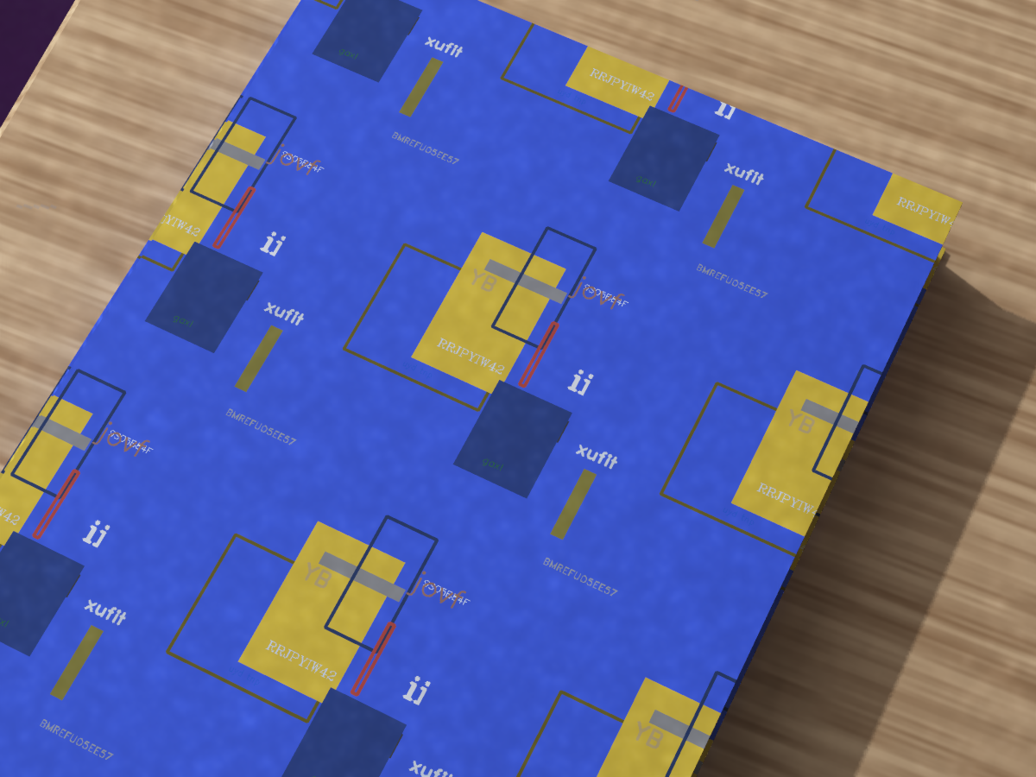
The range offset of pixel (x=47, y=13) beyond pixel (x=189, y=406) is 1111 millimeters.
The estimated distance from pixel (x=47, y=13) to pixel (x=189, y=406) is 1173 millimeters.
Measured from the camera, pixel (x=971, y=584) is 370 millimeters away.
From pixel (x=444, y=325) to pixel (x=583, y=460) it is 35 millimeters.
